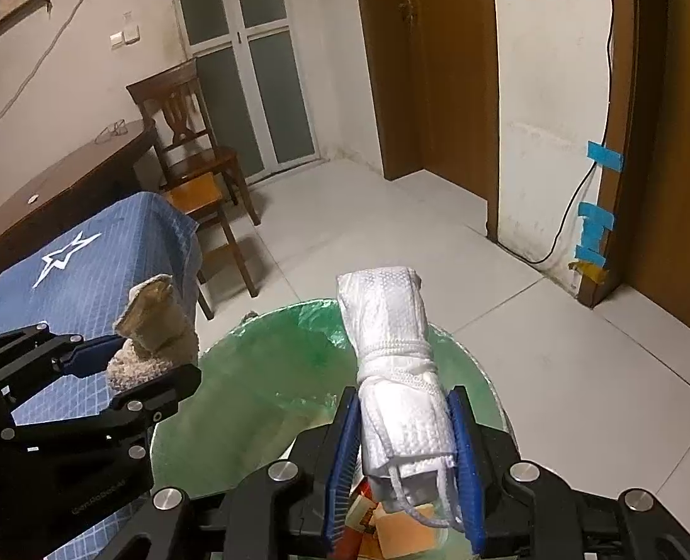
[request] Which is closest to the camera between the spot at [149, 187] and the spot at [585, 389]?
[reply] spot at [585, 389]
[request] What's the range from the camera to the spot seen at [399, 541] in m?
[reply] 0.25
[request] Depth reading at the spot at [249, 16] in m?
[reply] 1.95
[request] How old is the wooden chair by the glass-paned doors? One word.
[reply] Unknown
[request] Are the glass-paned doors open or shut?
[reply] They look shut
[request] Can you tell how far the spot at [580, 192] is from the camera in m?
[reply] 1.00
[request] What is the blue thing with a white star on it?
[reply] It is a blue cloth with a grid pattern, draped over something.
